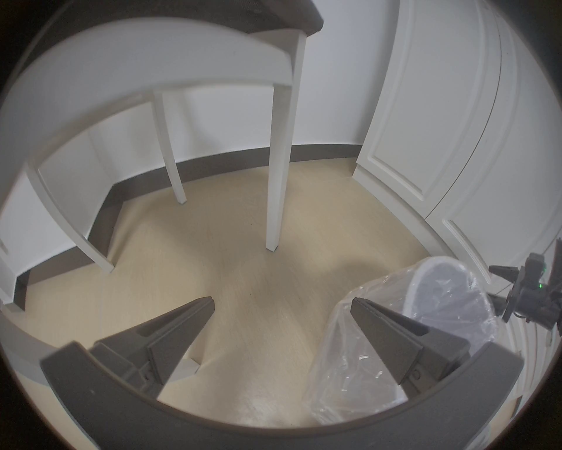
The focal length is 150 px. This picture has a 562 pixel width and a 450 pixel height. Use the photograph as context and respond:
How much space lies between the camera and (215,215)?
0.46 m

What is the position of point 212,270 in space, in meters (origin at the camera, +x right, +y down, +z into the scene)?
(-0.167, 0.111, 0.344)

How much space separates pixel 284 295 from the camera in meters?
0.33

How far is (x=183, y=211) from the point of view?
45.7 cm

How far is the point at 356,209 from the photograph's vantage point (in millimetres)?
553

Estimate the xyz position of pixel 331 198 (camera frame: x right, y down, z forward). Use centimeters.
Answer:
(20.2, -10.9, 58.1)

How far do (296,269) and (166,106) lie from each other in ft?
2.13

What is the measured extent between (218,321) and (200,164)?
1.830 ft

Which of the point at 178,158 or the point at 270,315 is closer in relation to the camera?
the point at 270,315

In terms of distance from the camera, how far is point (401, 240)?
18.48 inches

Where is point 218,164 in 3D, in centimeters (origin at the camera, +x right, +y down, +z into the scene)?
(-26.0, -25.5, 58.1)

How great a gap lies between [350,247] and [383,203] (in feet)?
1.13

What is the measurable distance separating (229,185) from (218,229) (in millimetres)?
223

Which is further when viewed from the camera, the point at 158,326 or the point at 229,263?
the point at 229,263

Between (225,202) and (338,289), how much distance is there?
1.442 ft

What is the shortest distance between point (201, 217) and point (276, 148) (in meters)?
0.36

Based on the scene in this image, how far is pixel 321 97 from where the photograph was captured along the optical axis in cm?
53.5

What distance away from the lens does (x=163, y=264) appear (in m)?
0.33

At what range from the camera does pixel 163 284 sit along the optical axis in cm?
29.9

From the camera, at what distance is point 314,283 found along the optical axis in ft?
1.15

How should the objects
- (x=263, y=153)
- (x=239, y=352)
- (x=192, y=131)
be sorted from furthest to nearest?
(x=263, y=153)
(x=192, y=131)
(x=239, y=352)

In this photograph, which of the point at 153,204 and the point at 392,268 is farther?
the point at 153,204

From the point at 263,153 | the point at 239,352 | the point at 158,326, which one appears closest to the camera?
the point at 158,326
